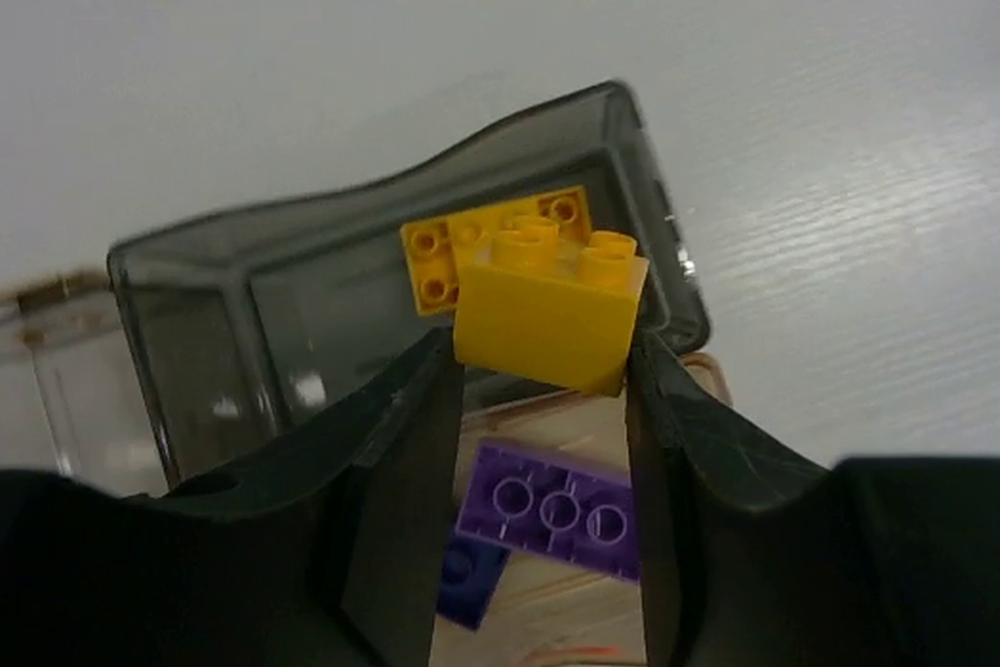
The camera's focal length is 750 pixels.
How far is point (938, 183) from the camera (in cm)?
27.0
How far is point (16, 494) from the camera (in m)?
0.035
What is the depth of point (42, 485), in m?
0.038
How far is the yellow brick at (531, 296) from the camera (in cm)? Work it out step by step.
Actual size ≈ 3.1 cm
Endpoints: (461, 281), (634, 320)
Size in pixels = √((634 − 461)² + (320 − 281)²) = 177 px
Distance = focal length × actual size ÷ size in pixels = 750 × 3.1 ÷ 177 = 13.1 cm
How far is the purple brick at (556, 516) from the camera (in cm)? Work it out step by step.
Actual size ≈ 3.1 cm
Endpoints: (547, 554), (571, 462)
Size in pixels = √((571 − 547)² + (554 − 462)²) = 95 px
Distance = focal length × actual size ÷ size in pixels = 750 × 3.1 ÷ 95 = 24.5 cm
